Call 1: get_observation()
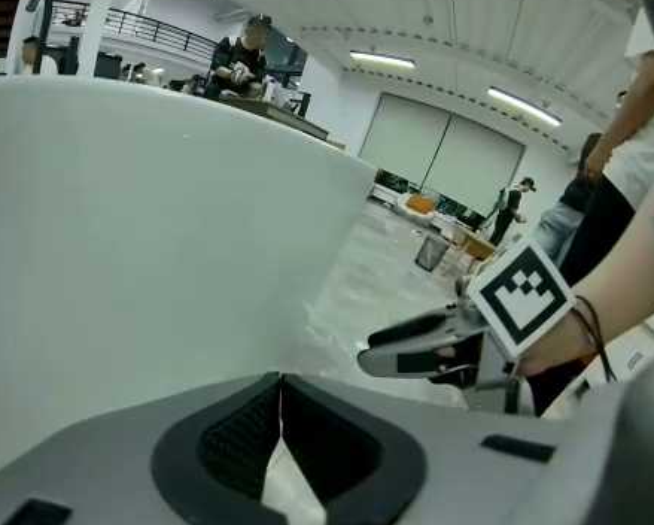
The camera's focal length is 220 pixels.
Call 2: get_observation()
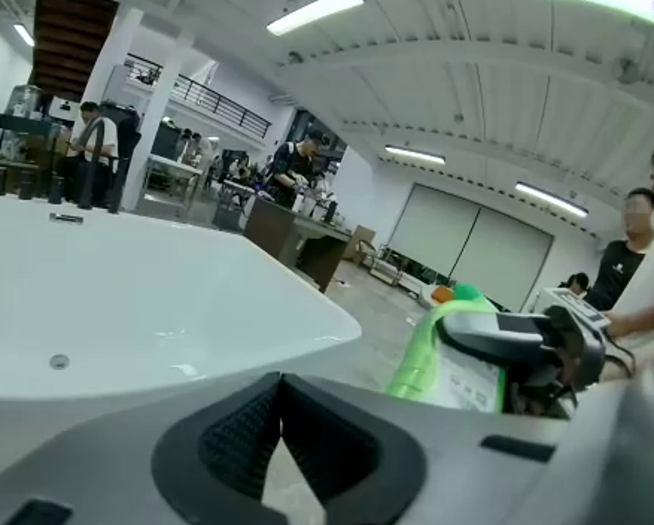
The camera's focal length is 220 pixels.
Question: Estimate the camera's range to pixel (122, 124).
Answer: Approx. 1.743 m.

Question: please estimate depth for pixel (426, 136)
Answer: Approx. 3.708 m.

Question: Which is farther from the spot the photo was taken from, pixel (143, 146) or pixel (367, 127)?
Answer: Pixel (367, 127).

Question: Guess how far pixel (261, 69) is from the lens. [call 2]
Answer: Approx. 2.963 m.

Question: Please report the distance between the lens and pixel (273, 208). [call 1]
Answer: Approx. 0.263 m.

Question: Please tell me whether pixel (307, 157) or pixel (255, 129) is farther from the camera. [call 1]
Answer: Pixel (307, 157).

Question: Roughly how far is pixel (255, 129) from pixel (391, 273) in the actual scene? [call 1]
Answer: Approx. 1.603 m.

